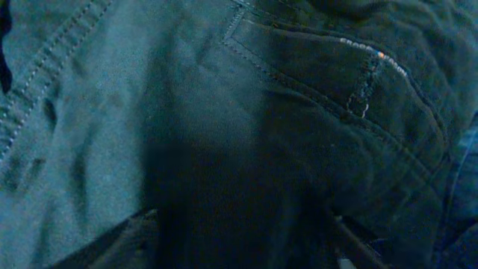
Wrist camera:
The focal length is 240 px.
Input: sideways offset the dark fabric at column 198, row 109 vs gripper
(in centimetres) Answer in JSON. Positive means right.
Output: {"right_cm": -2.1}
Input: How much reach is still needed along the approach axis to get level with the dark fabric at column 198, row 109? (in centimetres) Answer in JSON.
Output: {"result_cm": 4.3}
